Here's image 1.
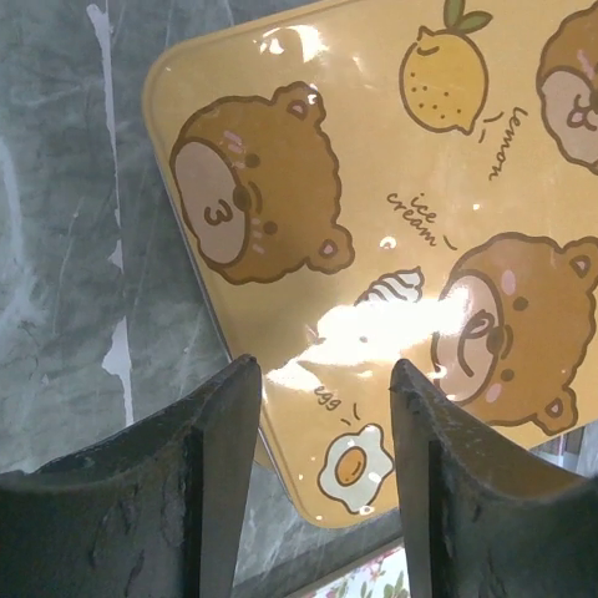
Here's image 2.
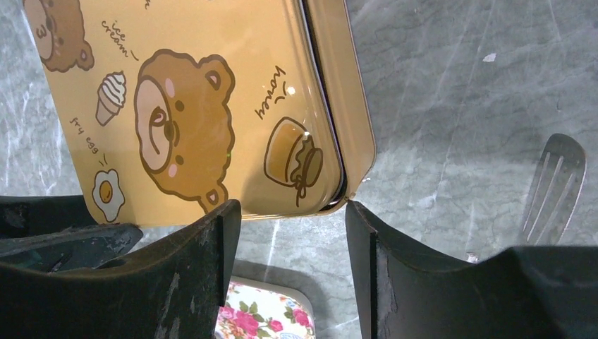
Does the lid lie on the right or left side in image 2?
left
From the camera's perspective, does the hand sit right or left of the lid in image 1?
left
